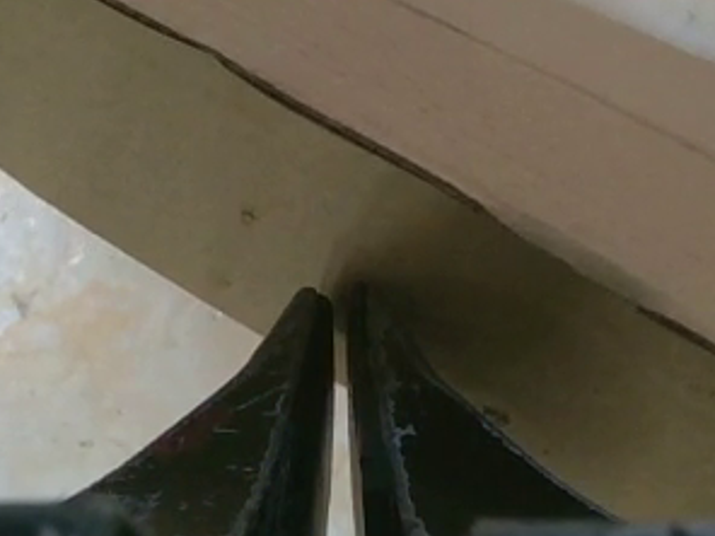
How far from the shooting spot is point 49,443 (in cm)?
25.1

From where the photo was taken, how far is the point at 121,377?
0.817ft

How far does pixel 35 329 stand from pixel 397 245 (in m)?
0.142

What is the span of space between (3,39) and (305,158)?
5.1 centimetres

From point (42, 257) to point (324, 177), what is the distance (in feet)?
0.443

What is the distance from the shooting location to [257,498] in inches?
3.08

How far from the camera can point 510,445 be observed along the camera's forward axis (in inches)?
3.61

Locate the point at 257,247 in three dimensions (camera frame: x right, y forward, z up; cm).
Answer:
(-1.4, 14.7, 0.3)

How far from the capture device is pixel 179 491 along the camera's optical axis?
0.080 m

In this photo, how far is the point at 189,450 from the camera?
0.295ft

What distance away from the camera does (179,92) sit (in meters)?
0.144

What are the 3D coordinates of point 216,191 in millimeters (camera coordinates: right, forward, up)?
(-20, 146, 11)

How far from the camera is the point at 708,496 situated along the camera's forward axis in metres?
0.124

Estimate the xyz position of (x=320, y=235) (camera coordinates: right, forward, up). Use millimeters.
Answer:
(-5, 142, 5)

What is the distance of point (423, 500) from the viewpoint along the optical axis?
7.8 cm
